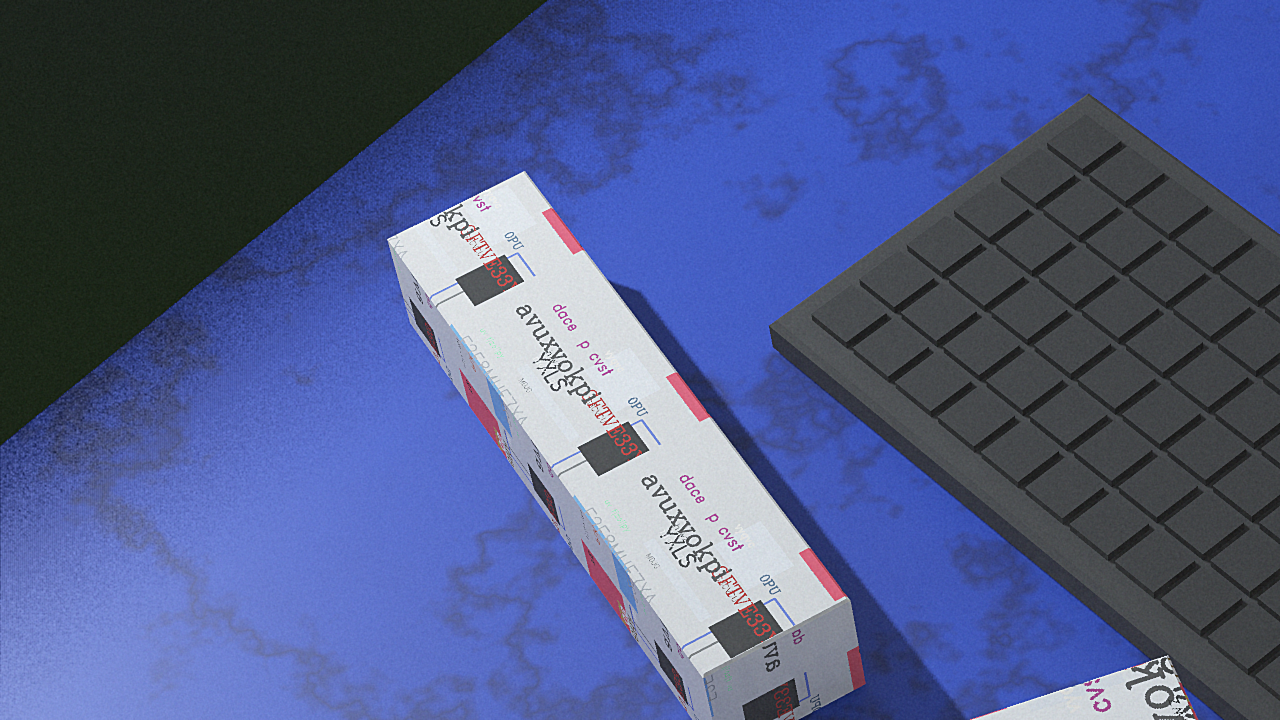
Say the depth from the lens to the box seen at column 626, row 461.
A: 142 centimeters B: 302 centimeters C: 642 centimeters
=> A: 142 centimeters
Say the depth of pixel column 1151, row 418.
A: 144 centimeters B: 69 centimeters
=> A: 144 centimeters
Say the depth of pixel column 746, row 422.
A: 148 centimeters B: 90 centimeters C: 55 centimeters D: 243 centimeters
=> A: 148 centimeters
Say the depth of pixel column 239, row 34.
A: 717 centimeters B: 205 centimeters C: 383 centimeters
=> B: 205 centimeters
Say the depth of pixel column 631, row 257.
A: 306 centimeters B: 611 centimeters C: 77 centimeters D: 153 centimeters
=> D: 153 centimeters
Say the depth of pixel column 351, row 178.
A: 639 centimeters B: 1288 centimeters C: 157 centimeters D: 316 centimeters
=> C: 157 centimeters
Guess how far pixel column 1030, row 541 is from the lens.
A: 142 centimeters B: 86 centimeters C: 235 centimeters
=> A: 142 centimeters
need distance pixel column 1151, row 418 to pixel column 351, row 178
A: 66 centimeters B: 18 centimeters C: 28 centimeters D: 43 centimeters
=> C: 28 centimeters
